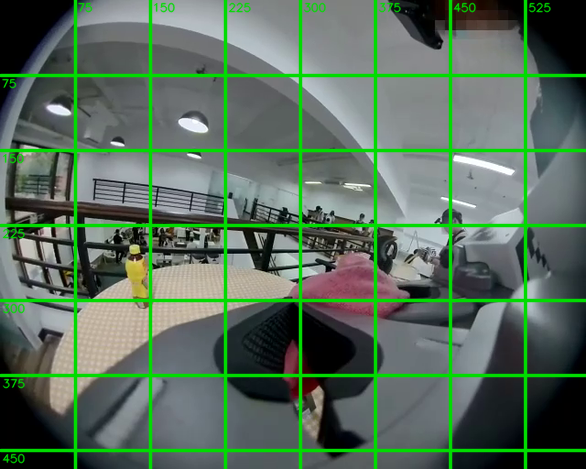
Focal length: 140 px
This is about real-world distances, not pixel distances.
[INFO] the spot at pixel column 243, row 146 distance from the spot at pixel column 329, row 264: 7.01 m
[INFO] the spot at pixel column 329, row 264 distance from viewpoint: 1.33 m
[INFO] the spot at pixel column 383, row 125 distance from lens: 2.10 m
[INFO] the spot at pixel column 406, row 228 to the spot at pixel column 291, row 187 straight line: 6.48 m
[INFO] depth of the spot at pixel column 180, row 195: 5.33 m
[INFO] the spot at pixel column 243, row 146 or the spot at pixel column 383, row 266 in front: the spot at pixel column 383, row 266
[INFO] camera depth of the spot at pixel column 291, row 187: 8.07 m
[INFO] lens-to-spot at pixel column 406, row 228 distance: 5.32 m
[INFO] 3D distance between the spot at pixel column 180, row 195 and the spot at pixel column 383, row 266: 7.63 m
